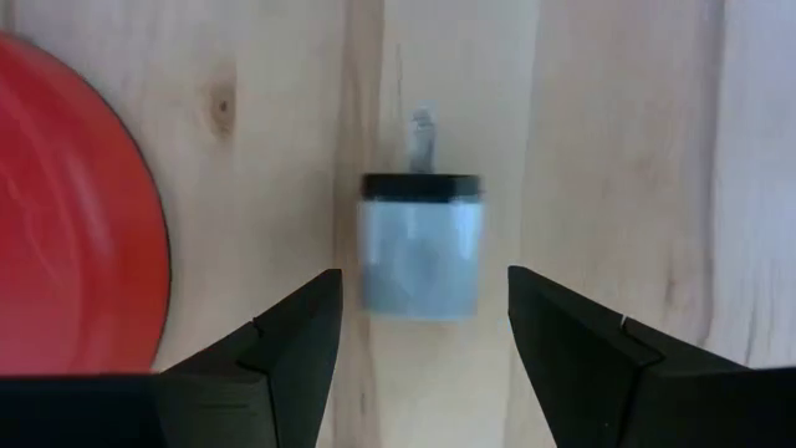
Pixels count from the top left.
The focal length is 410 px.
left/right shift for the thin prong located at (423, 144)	left by 0.002 m
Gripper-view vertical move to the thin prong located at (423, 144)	up
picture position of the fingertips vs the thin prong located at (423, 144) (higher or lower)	lower
